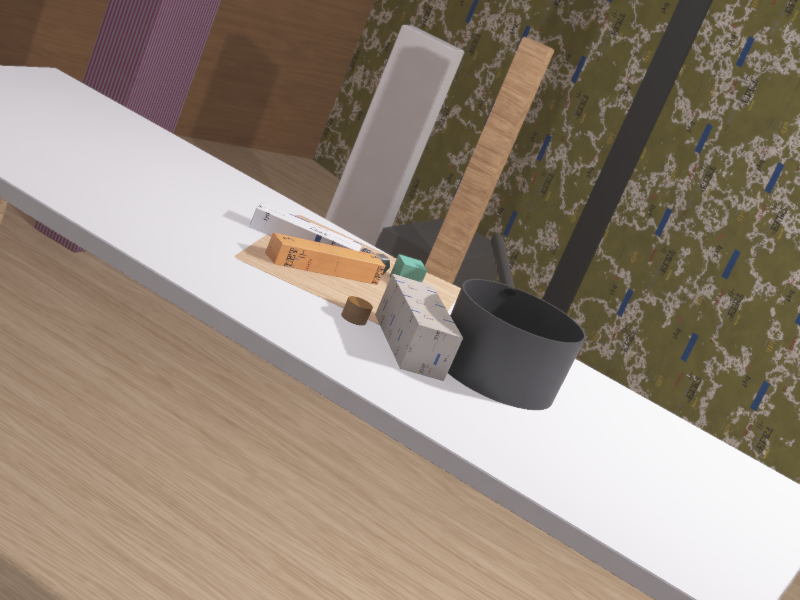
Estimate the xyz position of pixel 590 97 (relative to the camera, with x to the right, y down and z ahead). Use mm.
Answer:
(717, -762, 5441)

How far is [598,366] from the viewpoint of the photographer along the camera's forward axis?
532.5 centimetres

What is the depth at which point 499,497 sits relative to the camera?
1.843 m

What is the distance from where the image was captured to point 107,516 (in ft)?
10.128

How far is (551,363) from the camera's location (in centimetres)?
209.2

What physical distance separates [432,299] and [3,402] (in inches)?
61.41

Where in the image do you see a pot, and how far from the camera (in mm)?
(510, 350), 2072 mm

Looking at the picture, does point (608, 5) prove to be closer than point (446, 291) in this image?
No

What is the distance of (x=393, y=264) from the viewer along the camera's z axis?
2.518 m

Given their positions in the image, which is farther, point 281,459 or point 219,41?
point 219,41

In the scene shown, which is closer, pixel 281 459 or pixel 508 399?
pixel 508 399

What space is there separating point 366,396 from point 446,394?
0.164 metres

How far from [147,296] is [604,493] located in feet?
8.523

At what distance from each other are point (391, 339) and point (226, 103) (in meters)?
4.176

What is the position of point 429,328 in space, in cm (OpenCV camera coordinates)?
(4.2, 4.0, 204.8)

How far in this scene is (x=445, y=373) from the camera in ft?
6.831

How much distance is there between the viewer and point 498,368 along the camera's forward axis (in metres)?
2.082

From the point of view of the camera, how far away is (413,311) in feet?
6.841
